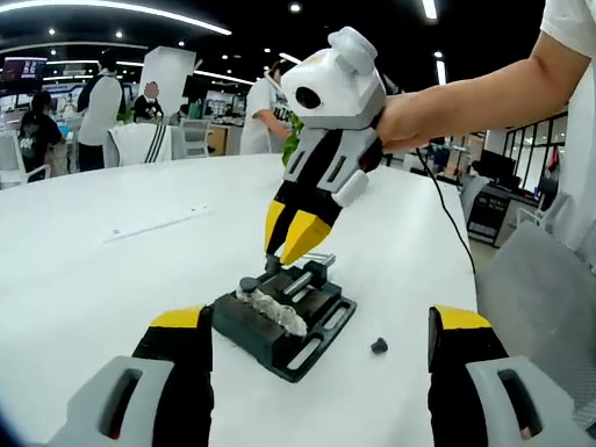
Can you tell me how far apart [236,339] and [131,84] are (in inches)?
263.65

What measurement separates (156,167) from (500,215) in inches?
132.98

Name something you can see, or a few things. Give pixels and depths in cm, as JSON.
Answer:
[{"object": "vise", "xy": [284, 329], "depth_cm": 21.8}, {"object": "loose stopper", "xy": [379, 344], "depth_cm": 24.4}]

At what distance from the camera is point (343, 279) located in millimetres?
385

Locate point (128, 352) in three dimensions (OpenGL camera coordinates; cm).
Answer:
(-18.1, -13.9, -18.7)

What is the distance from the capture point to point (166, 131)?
1011 millimetres

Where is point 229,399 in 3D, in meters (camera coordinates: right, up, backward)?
(-0.065, -0.161, -0.175)

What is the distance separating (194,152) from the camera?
2925 millimetres

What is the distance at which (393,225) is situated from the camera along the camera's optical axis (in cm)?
63.9

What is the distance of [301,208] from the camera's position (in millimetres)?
206

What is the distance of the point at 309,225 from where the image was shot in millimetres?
195

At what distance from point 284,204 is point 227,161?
3.382 ft

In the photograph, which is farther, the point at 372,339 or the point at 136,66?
the point at 136,66

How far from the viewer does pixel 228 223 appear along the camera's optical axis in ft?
1.700

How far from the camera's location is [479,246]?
236.9cm

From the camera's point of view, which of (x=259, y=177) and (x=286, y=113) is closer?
(x=259, y=177)

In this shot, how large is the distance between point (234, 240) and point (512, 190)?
335.5 centimetres
